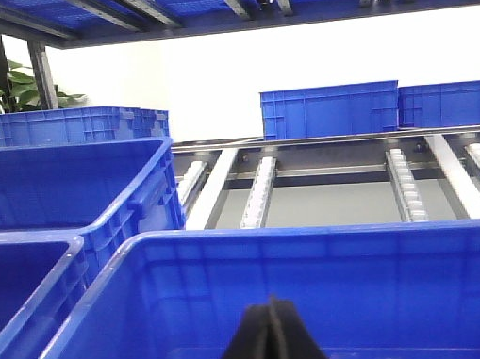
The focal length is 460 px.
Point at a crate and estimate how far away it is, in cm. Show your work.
Position in the image: (364, 107)
Opposite edges: (263, 117), (396, 105)
Apparent size = √((396 - 263)² + (117 - 105)²) = 134 px
Physical size ≈ 37.8 cm
Distance = focal length × physical size / apparent size = 460 × 37.8 / 134 = 129.8 cm
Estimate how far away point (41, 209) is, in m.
0.853
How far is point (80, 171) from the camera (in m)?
0.801
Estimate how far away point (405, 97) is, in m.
1.548
